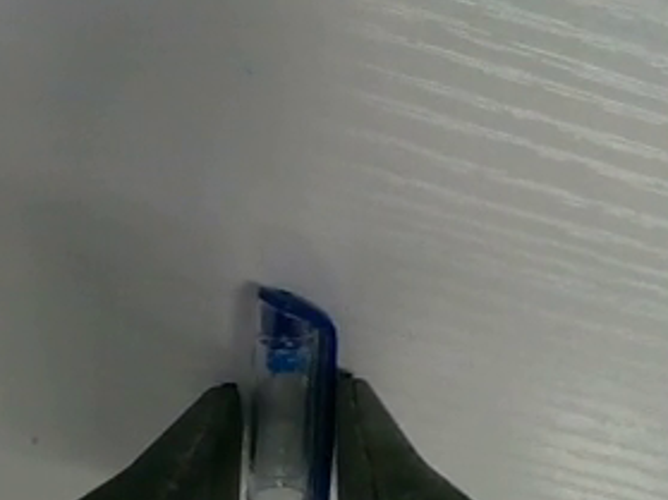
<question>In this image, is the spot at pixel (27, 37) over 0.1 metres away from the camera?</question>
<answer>Yep</answer>
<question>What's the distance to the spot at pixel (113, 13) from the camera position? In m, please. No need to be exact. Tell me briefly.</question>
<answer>Along the camera's viewing axis, the spot at pixel (113, 13) is 0.13 metres out.</answer>
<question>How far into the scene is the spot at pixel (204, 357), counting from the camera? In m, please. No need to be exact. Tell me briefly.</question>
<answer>The distance between the lens and the spot at pixel (204, 357) is 0.15 metres.</answer>
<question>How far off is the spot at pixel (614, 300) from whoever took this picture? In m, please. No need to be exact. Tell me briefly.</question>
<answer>The spot at pixel (614, 300) appears at a camera distance of 0.15 metres.</answer>
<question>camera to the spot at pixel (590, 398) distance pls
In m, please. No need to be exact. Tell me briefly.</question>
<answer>The spot at pixel (590, 398) has a depth from the camera of 0.15 metres.</answer>
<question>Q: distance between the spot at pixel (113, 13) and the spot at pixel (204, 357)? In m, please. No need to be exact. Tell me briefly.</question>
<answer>Between the spot at pixel (113, 13) and the spot at pixel (204, 357), the distance is 0.05 metres.</answer>
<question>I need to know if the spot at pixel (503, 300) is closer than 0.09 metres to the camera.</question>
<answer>Nope</answer>
